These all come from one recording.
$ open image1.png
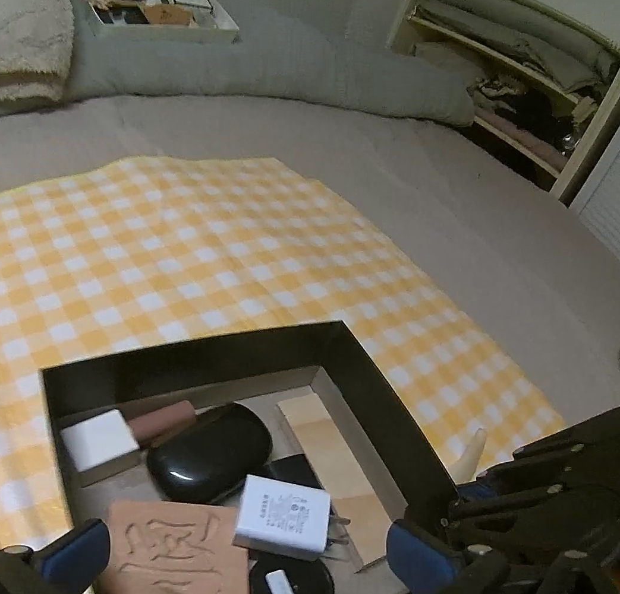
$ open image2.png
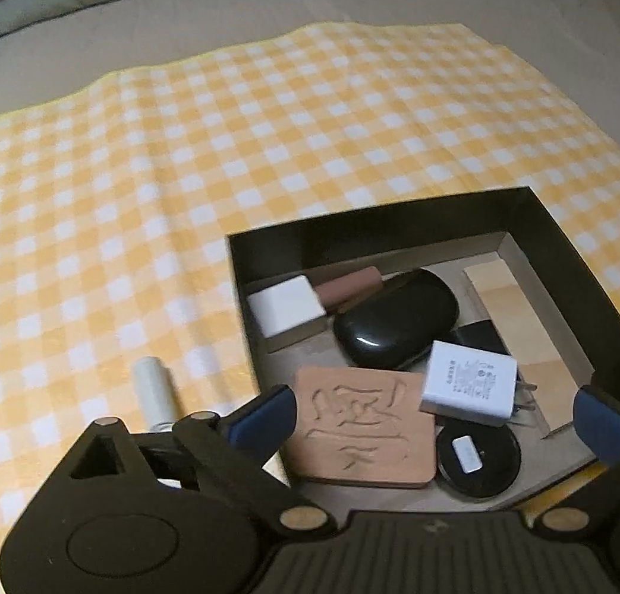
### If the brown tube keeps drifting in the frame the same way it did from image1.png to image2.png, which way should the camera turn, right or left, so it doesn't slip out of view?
right

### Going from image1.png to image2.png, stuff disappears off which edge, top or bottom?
top

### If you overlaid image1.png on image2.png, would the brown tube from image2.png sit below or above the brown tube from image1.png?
above

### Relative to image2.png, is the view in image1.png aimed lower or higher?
higher

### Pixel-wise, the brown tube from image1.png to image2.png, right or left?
right

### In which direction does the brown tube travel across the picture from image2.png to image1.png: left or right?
left

